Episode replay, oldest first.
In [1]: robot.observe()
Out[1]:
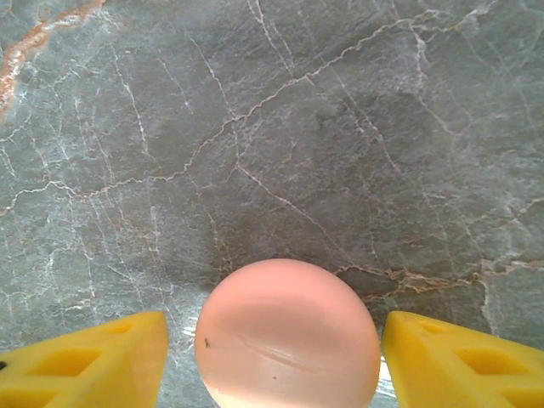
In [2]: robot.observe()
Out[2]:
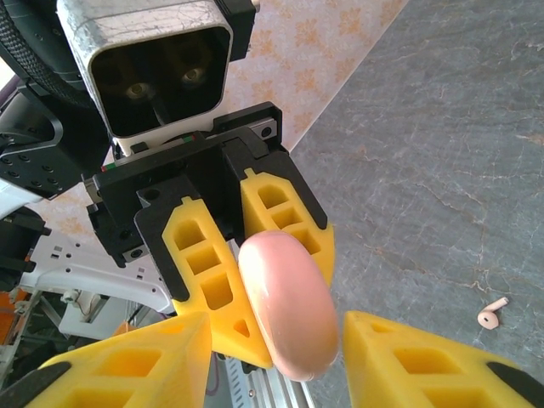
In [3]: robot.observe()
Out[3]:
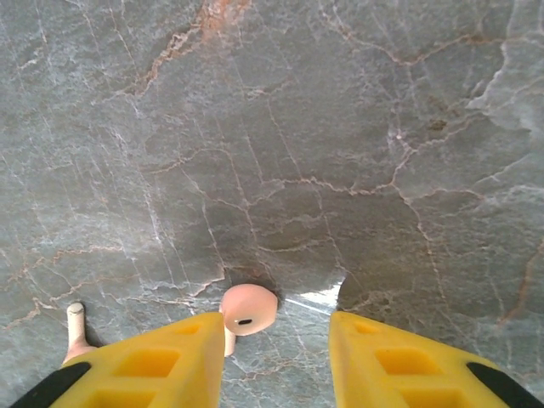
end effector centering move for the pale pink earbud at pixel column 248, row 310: left: 0.008 metres / up: 0.002 metres
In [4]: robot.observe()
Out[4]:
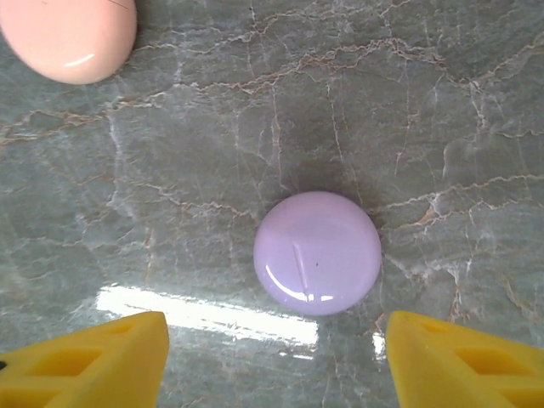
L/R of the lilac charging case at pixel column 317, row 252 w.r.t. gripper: right
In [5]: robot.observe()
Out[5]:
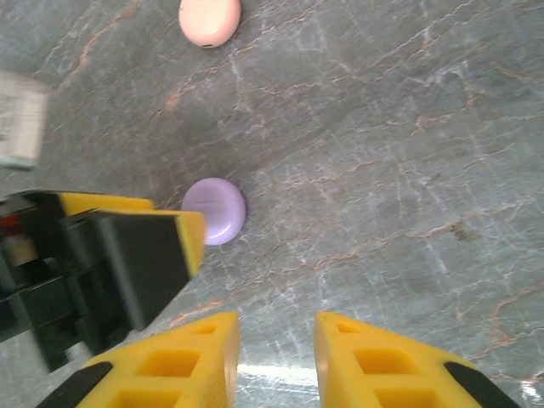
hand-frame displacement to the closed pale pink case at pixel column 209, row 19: left: 0.049 metres / up: 0.087 metres / forward: 0.210 metres
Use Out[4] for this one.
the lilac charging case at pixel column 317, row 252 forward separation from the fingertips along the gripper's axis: 0.034 metres
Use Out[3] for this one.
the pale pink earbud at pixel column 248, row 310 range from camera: 0.096 metres
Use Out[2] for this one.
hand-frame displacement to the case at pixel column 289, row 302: right: 0.004 metres / up: 0.005 metres / forward: 0.004 metres
